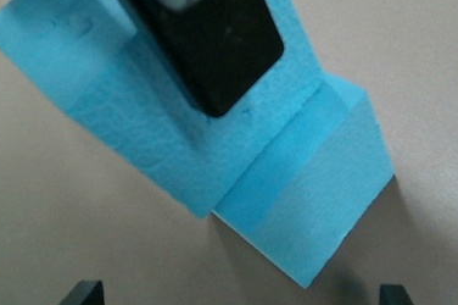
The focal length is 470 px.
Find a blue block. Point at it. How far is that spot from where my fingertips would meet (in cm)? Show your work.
Where the fingertips would meet: pixel (246, 294), depth ≈ 16.4 cm
Blue block: pixel (307, 188), depth ≈ 15.1 cm
Forward = object depth − fingertip depth = 15.1 − 16.4 = -1.3 cm
Right of the fingertips ≈ 2.1 cm
Down from the fingertips ≈ -3.9 cm
Distance = √(forward² + right² + down²) = √((-1.3)² + 2.1² + (-3.9)²) = 4.6 cm
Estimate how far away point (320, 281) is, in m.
0.182
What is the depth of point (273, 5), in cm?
12.6
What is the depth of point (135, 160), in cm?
12.1
